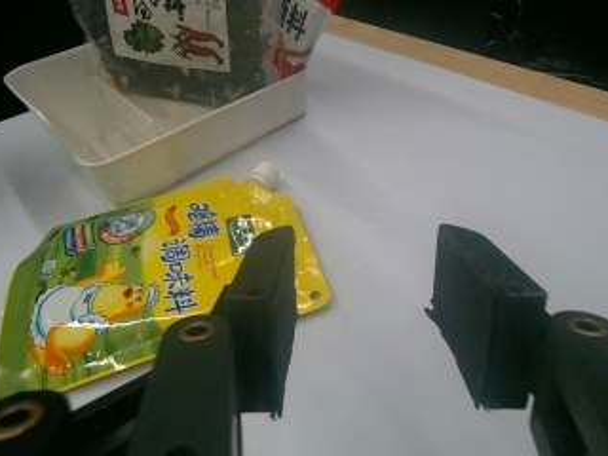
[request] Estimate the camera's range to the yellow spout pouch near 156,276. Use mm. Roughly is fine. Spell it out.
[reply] two hundred seventy-four millimetres
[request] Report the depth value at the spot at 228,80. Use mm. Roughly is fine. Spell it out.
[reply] three hundred seventy-three millimetres
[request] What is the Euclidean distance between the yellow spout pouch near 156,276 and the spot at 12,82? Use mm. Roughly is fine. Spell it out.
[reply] two hundred twenty-nine millimetres
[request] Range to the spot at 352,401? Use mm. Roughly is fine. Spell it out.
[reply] two hundred seventeen millimetres
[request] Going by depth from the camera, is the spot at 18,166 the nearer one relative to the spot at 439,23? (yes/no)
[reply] yes
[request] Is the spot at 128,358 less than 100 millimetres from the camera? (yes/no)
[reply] no
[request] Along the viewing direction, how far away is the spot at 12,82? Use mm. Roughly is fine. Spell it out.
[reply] three hundred fifty-eight millimetres
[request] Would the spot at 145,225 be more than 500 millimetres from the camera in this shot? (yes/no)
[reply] no
